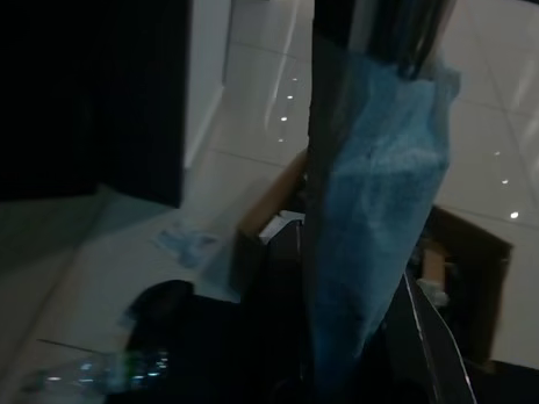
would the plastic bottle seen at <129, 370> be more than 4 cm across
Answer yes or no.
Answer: Yes
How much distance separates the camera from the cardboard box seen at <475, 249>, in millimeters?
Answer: Close to 858 mm.
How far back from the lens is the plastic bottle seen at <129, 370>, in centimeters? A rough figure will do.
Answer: Close to 71 cm.
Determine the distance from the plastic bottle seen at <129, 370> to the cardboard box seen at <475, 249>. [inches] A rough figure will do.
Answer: Around 25 in, point to point.
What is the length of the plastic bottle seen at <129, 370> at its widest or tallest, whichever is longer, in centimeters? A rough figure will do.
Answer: Looks like 21 cm.
